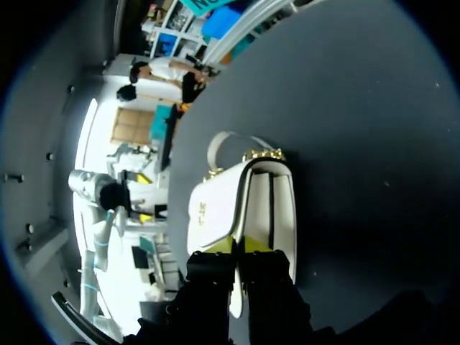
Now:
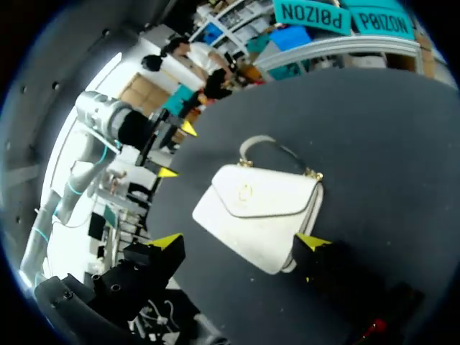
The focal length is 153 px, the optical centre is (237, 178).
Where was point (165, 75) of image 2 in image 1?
[144, 98]
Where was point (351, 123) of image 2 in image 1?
[267, 111]
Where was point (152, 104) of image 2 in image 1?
[145, 128]
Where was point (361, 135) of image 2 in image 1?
[279, 124]
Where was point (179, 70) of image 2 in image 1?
[155, 87]
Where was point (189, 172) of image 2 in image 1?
[178, 194]
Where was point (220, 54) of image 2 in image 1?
[181, 59]
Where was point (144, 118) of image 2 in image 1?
[114, 184]
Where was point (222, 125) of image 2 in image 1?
[187, 144]
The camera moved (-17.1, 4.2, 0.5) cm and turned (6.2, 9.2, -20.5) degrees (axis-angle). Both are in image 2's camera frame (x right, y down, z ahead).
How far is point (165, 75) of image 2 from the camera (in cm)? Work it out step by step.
Same point in image 1: (144, 98)
Lens distortion: too large to triangulate
Depth by eye ~ 237.8 cm
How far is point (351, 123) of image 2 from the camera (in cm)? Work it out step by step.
Same point in image 1: (267, 111)
Lens distortion: too large to triangulate
Depth by eye ~ 21.0 cm
